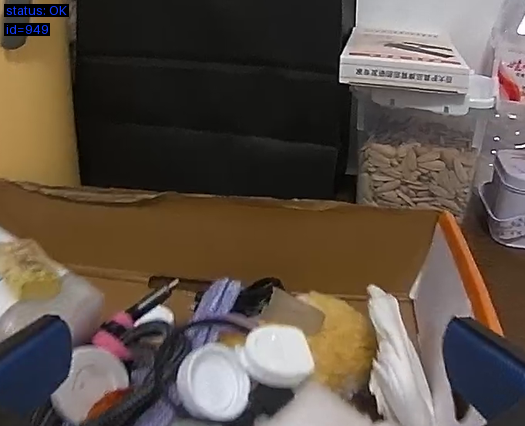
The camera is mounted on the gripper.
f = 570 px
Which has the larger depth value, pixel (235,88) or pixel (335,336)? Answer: pixel (235,88)
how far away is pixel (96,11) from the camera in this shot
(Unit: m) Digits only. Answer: 0.496
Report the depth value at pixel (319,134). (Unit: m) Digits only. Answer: 0.482
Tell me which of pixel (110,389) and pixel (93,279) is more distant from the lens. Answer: pixel (93,279)
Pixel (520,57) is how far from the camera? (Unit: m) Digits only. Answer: 0.473
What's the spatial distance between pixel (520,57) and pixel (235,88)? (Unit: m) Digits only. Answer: 0.263
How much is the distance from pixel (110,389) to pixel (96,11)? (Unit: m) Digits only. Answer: 0.368
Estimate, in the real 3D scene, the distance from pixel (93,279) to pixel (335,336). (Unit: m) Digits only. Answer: 0.200
